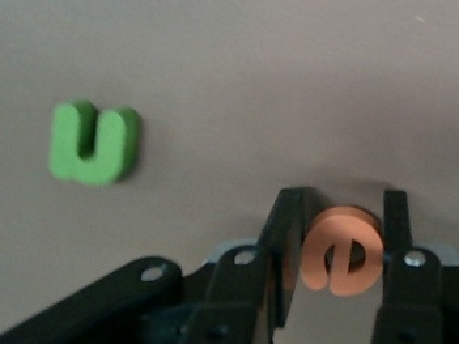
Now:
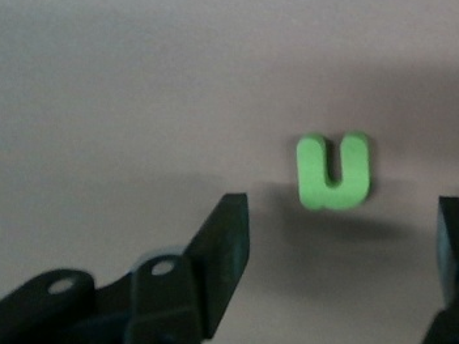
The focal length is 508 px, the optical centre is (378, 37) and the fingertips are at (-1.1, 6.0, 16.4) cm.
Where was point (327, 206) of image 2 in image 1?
[75, 178]
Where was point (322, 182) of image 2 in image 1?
[74, 152]
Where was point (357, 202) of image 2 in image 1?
[105, 178]
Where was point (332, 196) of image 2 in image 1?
[82, 169]
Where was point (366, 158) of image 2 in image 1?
[123, 136]
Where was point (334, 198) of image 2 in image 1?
[83, 170]
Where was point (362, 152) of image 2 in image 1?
[120, 128]
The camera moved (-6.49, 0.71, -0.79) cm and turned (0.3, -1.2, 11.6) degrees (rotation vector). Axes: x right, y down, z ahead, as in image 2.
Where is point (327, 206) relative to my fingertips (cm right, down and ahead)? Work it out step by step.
Match in image 1: (75, 178)
Lens distortion: small
Corrected for the turn = (75, 178) rotated by (-0.3, 1.2, -11.6) degrees = (123, 236)
Shift in x = 123 - 327 = -204 px
Pixels from centre = 123 - 378 = -255 px
Depth = (focal length × move right - pixels from centre × move ahead) / shift = (508 × (-6.49) - (-255) × (-0.79)) / (-204) = (-3296.92 - 201.45) / (-204) = -3498.37 / (-204) = 17.1 cm
Right of the camera = (x - centre x) × depth / focal length = (327 - 378) × 17.1 / 508 = -1.7 cm
Down from the camera = (y - centre y) × depth / focal length = (206 - 37) × 17.1 / 508 = 5.7 cm
Offset = (right, down, depth) - fingertips = (-1.7, 5.7, 17.1) - (-1.1, 6.0, 16.4) = (-0.6, -0.3, 0.7) cm
If I closed now, would that point be between the fingertips? maybe
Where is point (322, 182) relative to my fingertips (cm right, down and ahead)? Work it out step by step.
Match in image 1: (74, 152)
Lens distortion: small
Corrected for the turn = (74, 152) rotated by (-0.3, 1.2, -11.6) degrees = (117, 211)
Shift in x = 117 - 322 = -205 px
Pixels from centre = 117 - 378 = -261 px
Depth = (focal length × move right - pixels from centre × move ahead) / shift = (508 × (-6.49) - (-261) × (-0.79)) / (-205) = (-3296.92 - 206.19) / (-205) = -3503.11 / (-205) = 17.1 cm
Right of the camera = (x - centre x) × depth / focal length = (322 - 378) × 17.1 / 508 = -1.9 cm
Down from the camera = (y - centre y) × depth / focal length = (182 - 37) × 17.1 / 508 = 4.9 cm
Offset = (right, down, depth) - fingertips = (-1.9, 4.9, 17.1) - (-1.1, 6.0, 16.4) = (-0.8, -1.1, 0.7) cm
If I closed now, would that point be between the fingertips? maybe
